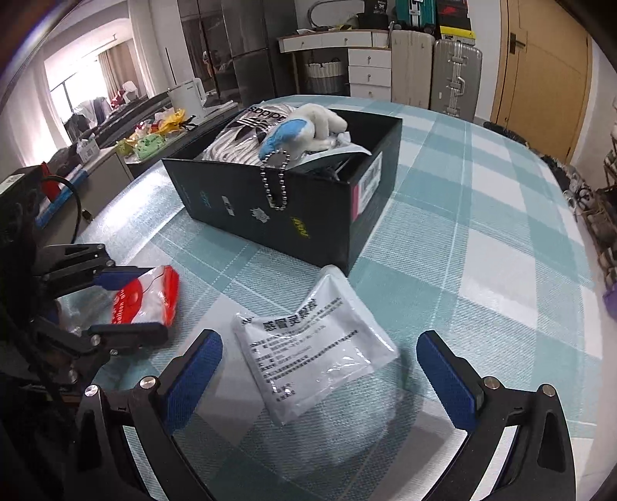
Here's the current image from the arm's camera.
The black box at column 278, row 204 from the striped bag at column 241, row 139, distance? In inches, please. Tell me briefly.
About 3.3 in.
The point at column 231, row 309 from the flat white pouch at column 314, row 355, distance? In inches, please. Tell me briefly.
About 2.6 in.
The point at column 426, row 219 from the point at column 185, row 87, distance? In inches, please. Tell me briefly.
About 46.9 in.
